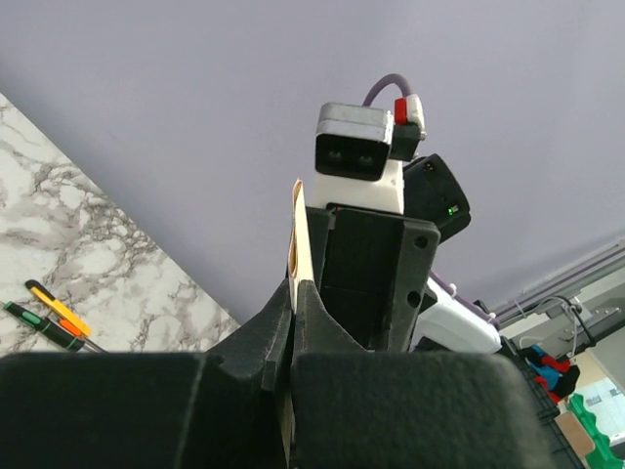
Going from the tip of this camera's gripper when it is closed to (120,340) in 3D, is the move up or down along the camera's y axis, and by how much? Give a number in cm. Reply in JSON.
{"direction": "down", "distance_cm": 13.1}

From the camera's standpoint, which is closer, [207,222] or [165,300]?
[165,300]

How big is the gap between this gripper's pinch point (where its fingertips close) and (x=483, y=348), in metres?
0.40

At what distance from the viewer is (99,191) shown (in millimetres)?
701

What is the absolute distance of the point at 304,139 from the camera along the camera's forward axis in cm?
69.8

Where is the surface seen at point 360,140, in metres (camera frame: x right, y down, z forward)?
(0.025, -0.054, 0.210)

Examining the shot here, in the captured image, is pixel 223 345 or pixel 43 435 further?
pixel 223 345

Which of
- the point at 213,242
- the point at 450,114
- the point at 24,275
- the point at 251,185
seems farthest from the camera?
the point at 213,242

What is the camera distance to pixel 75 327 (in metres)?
0.50

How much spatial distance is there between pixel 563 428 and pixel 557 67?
95.15 inches

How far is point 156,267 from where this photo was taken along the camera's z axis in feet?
2.36

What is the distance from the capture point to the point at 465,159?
70.8cm

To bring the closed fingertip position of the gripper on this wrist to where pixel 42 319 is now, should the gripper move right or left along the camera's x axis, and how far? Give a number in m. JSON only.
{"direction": "left", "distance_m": 0.332}

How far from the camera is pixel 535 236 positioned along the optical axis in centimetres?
78.1

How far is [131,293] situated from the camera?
24.89 inches

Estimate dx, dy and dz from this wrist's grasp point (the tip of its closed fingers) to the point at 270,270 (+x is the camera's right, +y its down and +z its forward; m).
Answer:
(-0.092, 0.048, 0.677)

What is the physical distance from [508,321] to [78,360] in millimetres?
930

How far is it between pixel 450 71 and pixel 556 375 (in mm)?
2525

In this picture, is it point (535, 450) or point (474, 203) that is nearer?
point (535, 450)

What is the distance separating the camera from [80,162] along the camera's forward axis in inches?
27.65

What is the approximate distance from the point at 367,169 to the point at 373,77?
47.9 centimetres

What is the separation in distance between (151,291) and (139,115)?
316mm

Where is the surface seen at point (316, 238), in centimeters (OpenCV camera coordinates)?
(0.1, 0.0, 22.2)

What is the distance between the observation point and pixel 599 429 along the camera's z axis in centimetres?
232.7

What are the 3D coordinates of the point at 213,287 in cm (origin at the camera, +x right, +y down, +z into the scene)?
(-22.7, 10.7, 84.6)

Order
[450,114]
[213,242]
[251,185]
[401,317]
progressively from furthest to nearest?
[213,242] → [251,185] → [450,114] → [401,317]

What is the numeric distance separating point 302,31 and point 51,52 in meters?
0.43
